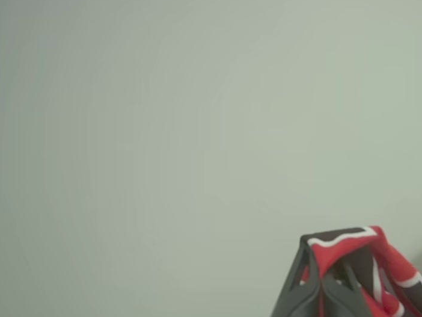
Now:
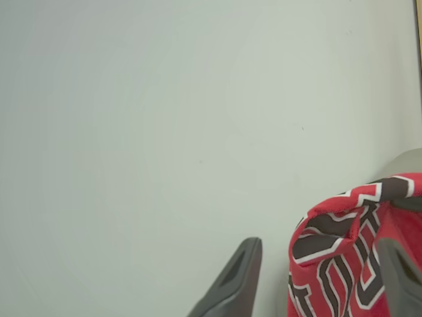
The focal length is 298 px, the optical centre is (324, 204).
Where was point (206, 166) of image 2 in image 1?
[332, 183]
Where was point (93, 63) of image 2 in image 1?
[263, 100]
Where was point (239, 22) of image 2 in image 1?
[367, 61]
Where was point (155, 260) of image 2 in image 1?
[289, 257]
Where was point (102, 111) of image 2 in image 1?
[266, 136]
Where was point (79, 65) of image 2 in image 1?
[254, 101]
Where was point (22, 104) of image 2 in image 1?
[218, 129]
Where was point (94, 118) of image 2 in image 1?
[260, 141]
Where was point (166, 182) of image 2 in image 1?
[302, 194]
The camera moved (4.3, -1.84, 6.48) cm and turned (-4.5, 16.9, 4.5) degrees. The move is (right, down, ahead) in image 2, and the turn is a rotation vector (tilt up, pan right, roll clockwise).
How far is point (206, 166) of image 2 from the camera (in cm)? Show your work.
Same point in image 1: (332, 183)
Lens distortion: small
Corrected for the turn = (332, 183) rotated by (4.5, -16.9, -4.5) degrees = (239, 161)
Shift in x = 239 - 206 = 33 px
Pixels from centre = 239 - 324 = -85 px
Depth = (focal length × move right - pixels from centre × move ahead) / shift = (298 × 4.3 - (-85) × 6.48) / 33 = (1281.4 - (-550.8)) / 33 = 1832.2 / 33 = 55.5 cm
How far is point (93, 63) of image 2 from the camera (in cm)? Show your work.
Same point in image 1: (263, 100)
Lens distortion: too large to triangulate
Estimated depth ≈ 39.1 cm
